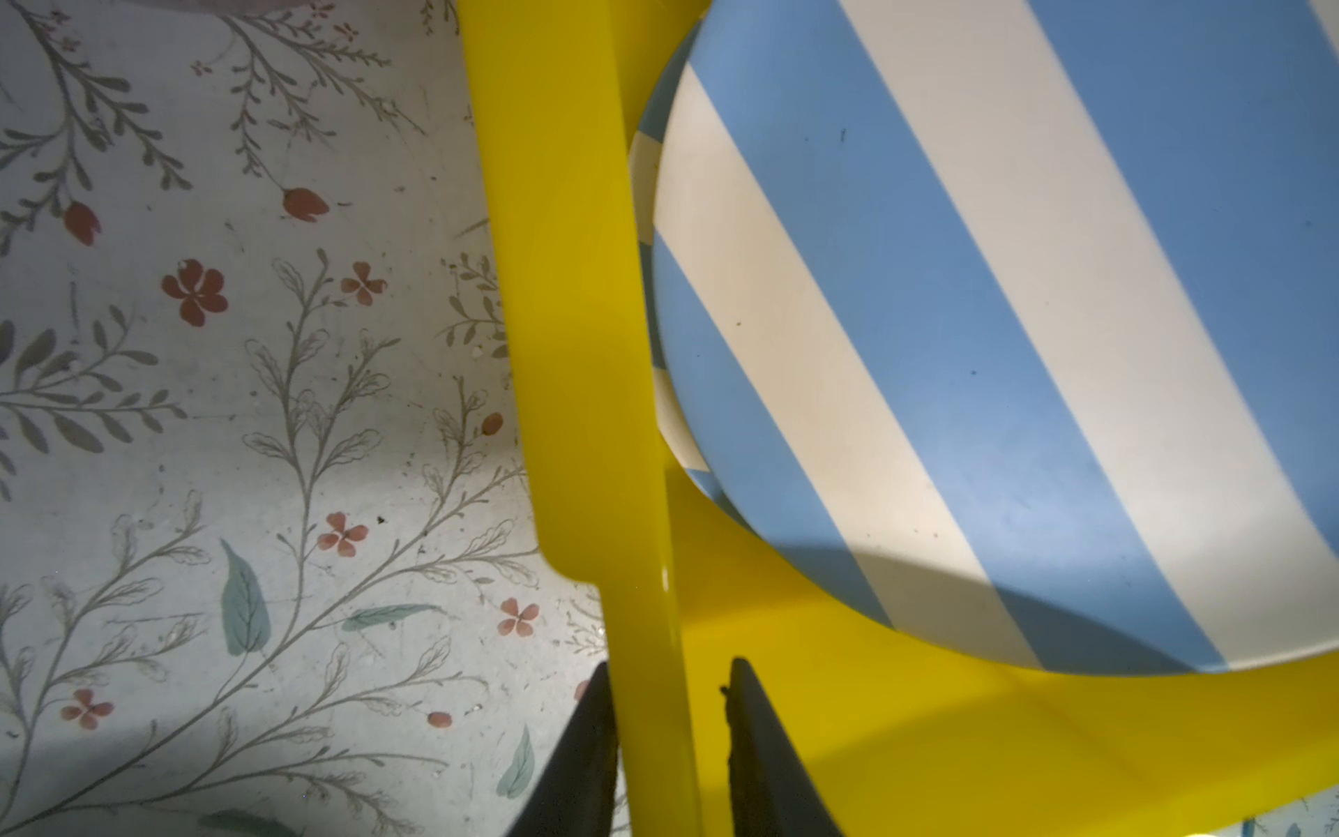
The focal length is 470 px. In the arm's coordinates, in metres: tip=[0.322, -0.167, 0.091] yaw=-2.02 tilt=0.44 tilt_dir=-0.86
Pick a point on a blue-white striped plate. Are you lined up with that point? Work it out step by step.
Blue-white striped plate: pixel (997, 245)
Where the gripper would land: (665, 690)
Error right in the image ≈ 0.072 m
Error up in the image ≈ 0.085 m
Image right, in the arm's axes = (cos(yaw), sin(yaw)) = (cos(-2.02), sin(-2.02)) = (-0.434, -0.901)
Image up, in the arm's axes = (-sin(yaw), cos(yaw)) = (0.901, -0.434)
Move = error right × image right + error up × image up = 0.072 × (-0.434, -0.901) + 0.085 × (0.901, -0.434) = (0.045, -0.102) m
New position = tip + move = (0.322, -0.167) + (0.045, -0.102) = (0.367, -0.269) m
Length of the move = √(0.045² + (-0.102)²) = 0.111 m
Lined up (within 0.02 m)? 0.111 ≥ 0.02, so no
